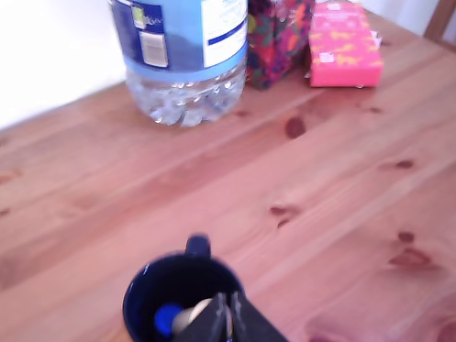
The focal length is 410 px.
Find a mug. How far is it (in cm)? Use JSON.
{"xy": [178, 280], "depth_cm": 31.3}
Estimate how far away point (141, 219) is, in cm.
43.6
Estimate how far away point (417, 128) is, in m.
0.513
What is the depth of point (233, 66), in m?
0.482
